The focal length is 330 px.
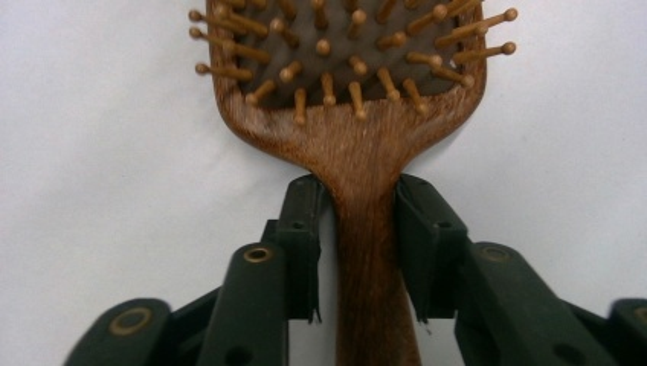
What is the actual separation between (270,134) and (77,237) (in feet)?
0.261

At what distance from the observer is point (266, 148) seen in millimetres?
86

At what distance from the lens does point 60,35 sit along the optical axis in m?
0.115

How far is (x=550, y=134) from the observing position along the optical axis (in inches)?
4.34

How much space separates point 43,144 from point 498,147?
154 mm

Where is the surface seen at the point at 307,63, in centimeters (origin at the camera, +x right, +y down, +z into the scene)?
(-0.4, -2.9, 8.0)

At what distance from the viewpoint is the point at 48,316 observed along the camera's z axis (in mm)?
108

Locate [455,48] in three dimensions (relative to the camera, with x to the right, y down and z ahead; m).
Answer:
(0.034, -0.035, 0.086)

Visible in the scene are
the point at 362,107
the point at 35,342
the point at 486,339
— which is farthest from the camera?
the point at 35,342

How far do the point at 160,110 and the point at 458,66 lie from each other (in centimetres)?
9.5

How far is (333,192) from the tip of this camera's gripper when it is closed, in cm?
2.8

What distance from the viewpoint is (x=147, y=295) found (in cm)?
10.8

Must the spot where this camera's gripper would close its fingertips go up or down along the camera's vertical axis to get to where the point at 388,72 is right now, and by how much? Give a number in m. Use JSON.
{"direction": "up", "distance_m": 0.035}

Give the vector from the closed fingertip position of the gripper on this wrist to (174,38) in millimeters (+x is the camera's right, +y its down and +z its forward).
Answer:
(-61, -58, 1)

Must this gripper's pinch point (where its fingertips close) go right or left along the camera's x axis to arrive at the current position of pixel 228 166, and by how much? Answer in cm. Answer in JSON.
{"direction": "left", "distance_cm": 4.2}

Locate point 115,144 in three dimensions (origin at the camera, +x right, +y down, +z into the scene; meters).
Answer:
(-0.071, -0.013, 0.112)

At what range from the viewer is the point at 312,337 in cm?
10.5

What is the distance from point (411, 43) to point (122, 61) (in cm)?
9.7

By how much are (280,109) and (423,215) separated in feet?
0.144

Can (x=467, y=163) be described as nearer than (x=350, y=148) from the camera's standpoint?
No

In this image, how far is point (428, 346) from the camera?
0.320ft

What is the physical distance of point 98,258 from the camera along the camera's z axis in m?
0.109

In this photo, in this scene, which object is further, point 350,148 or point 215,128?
point 215,128

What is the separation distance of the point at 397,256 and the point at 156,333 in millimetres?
56

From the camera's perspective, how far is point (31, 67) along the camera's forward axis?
0.114 meters

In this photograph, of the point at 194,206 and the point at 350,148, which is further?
the point at 194,206

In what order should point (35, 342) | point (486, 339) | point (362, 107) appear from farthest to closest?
point (35, 342) > point (362, 107) > point (486, 339)
